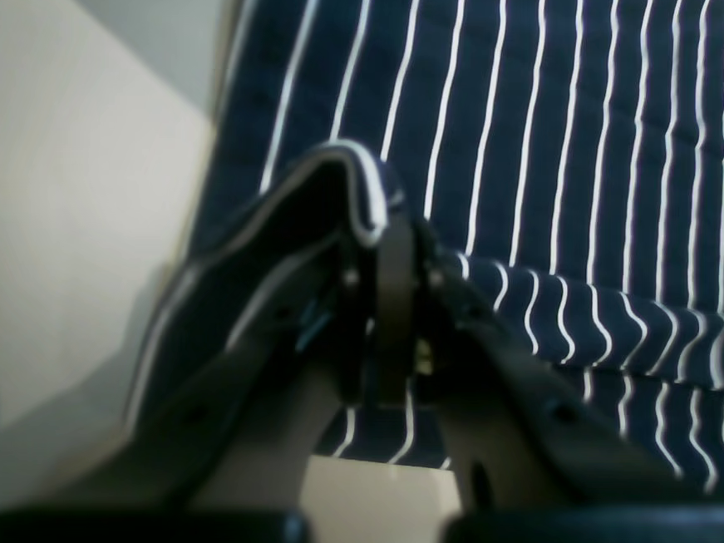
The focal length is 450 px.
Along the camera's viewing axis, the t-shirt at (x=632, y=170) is 25.6 cm out.
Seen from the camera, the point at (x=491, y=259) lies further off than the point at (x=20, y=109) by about 4.4 cm.
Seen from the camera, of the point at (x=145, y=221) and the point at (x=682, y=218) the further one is the point at (x=682, y=218).
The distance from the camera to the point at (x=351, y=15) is 21.9 cm.
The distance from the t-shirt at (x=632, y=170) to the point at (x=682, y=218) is 4.5 cm.
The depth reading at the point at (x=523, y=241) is 23.3 cm.
